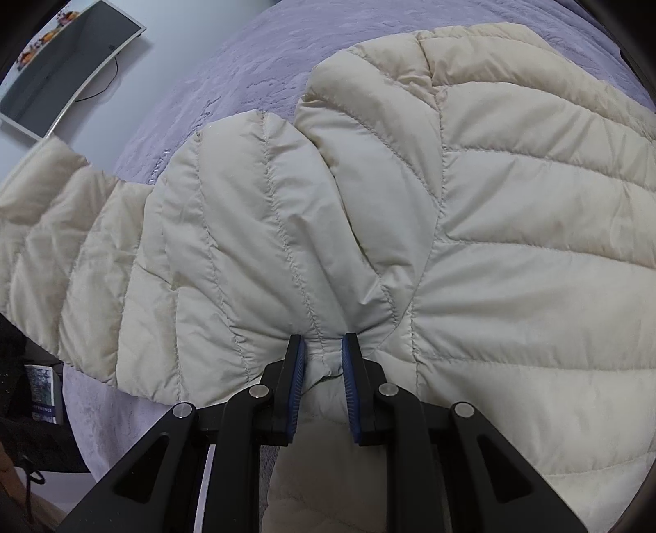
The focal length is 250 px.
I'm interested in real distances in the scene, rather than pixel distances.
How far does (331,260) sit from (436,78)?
0.352 ft

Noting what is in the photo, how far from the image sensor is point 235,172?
0.100 meters

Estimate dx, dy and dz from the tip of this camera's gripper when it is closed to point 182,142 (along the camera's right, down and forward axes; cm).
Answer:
(-16.1, -19.6, 9.9)

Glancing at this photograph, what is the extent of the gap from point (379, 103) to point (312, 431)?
0.464 feet

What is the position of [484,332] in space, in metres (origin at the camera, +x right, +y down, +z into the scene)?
(0.052, 0.017, 0.066)

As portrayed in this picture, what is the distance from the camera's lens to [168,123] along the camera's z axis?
27.2 cm

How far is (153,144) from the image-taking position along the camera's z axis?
0.862ft

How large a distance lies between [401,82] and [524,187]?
3.13 inches

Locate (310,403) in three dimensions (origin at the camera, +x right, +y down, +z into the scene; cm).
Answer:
(-0.4, 5.2, 9.7)

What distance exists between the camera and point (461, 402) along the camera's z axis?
6.3 centimetres

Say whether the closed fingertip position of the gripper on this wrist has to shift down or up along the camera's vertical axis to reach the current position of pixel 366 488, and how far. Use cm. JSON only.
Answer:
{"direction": "down", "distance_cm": 4.8}

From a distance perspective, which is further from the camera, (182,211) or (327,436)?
(182,211)

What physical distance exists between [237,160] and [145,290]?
9.8 centimetres

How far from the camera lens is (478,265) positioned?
0.235 feet

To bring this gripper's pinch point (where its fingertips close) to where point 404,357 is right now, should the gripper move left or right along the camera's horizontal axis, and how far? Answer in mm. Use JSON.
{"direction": "right", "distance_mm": 31}

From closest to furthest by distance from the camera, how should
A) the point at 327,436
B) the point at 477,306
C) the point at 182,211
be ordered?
the point at 477,306 < the point at 327,436 < the point at 182,211

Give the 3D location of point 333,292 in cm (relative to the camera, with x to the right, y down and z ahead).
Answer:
(0.5, 0.5, 9.5)

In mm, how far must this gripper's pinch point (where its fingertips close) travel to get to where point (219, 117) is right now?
238

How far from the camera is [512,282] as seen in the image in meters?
0.064

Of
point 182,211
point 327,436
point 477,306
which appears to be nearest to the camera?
point 477,306

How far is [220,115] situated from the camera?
202mm

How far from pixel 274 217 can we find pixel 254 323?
4.3cm

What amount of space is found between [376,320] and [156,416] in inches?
6.73

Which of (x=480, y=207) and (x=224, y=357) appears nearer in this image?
(x=480, y=207)

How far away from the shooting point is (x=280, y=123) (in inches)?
4.04

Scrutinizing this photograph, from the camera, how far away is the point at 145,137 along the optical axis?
284 mm

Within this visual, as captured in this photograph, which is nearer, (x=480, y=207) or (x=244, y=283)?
(x=480, y=207)
